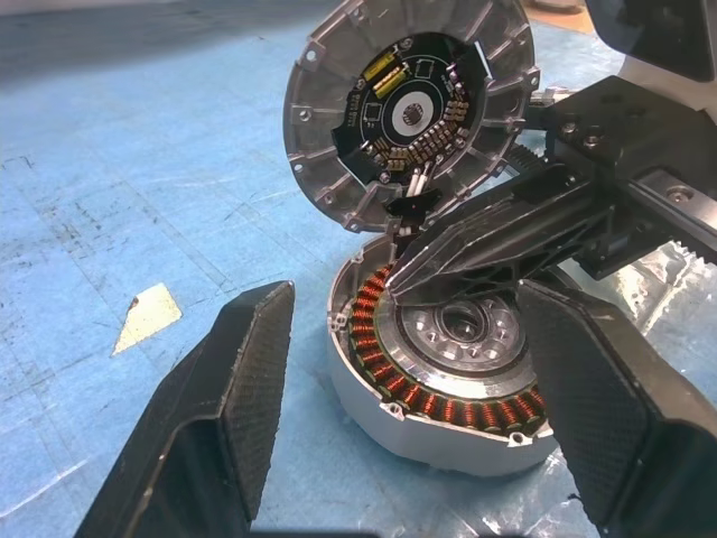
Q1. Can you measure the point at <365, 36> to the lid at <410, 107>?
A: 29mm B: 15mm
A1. A

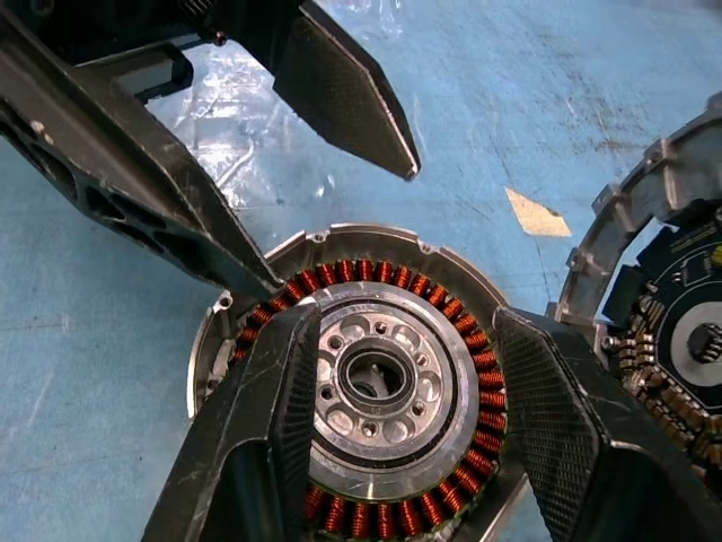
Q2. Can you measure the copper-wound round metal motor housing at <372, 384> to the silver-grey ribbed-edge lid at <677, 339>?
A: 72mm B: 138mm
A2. A

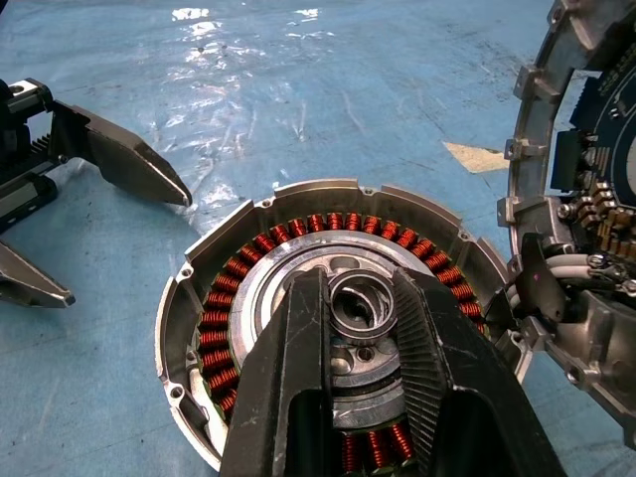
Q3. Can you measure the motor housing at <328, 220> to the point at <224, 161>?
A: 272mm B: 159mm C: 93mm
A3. C

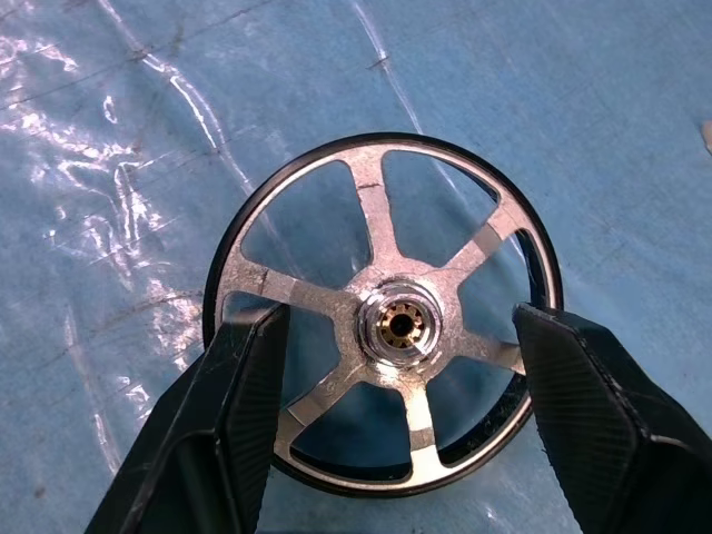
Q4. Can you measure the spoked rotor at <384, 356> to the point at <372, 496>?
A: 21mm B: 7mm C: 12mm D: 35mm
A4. D

